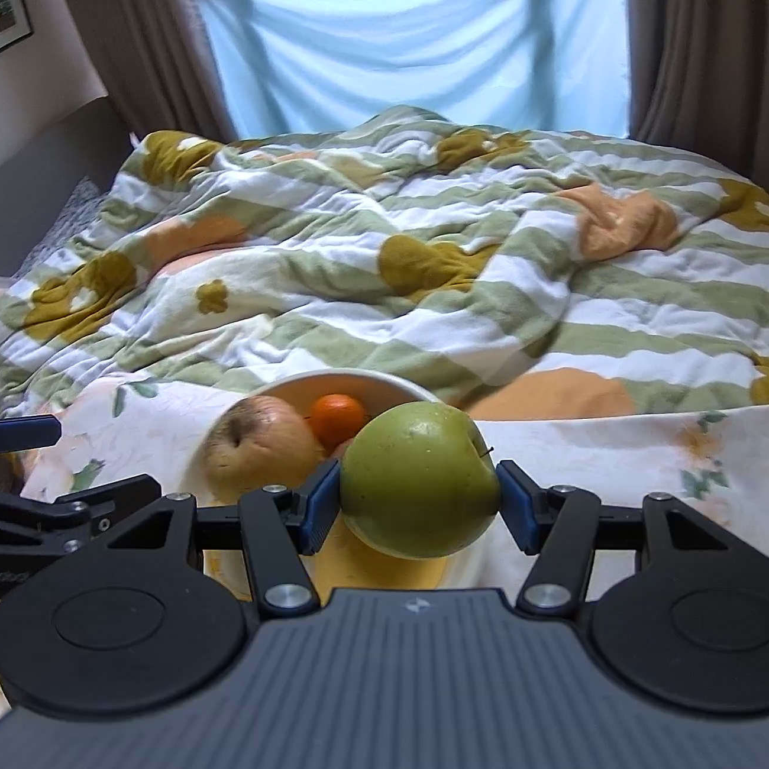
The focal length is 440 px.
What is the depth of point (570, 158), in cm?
81.9
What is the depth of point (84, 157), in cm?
105.4
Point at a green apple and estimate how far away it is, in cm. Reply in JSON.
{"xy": [417, 476], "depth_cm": 11.4}
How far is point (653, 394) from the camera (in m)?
0.426
